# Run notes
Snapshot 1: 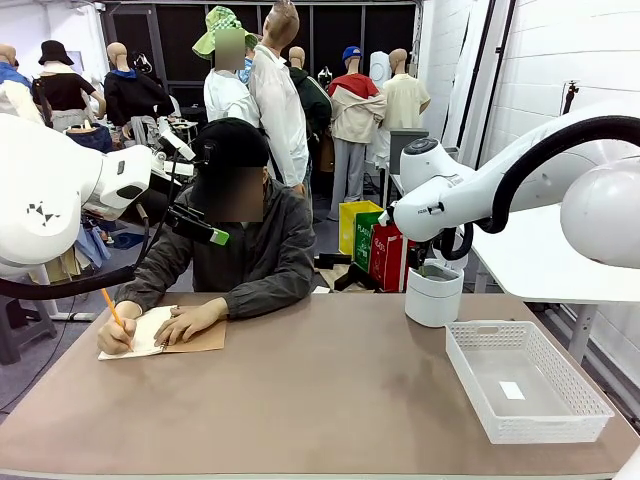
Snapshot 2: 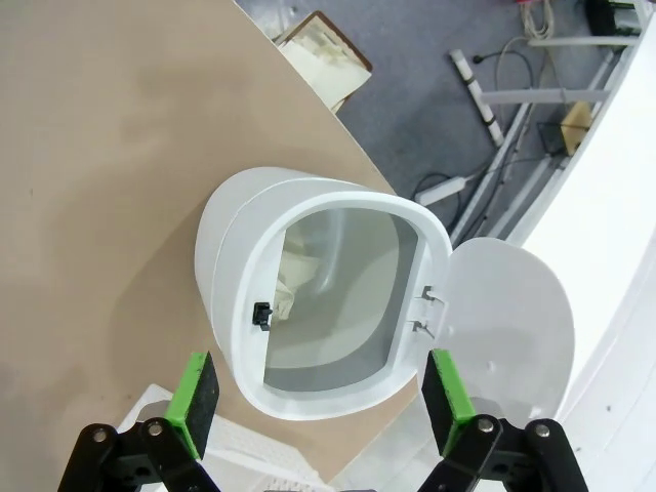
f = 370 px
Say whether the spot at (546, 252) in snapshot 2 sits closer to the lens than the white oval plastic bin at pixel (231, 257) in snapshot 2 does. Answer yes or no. No
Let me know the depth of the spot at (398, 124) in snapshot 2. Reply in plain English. The scene depth at the spot at (398, 124) in snapshot 2 is 1.358 m.
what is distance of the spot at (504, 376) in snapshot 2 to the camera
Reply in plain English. The camera is separated from the spot at (504, 376) in snapshot 2 by 0.150 m.
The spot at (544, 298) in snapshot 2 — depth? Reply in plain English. The spot at (544, 298) in snapshot 2 has a depth from the camera of 0.132 m.
